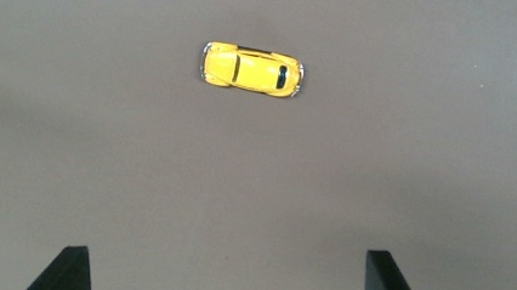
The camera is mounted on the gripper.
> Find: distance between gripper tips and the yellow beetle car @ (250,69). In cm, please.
34
